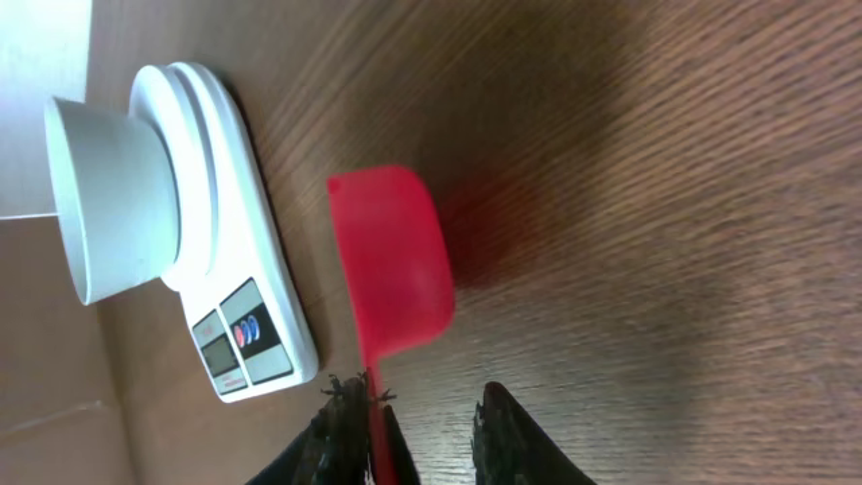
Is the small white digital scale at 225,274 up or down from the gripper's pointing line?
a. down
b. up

a

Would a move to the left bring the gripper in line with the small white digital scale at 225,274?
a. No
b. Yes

b

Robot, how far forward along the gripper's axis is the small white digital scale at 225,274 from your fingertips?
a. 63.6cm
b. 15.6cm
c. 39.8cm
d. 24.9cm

b

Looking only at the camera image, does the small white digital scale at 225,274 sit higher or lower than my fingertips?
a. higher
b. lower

a

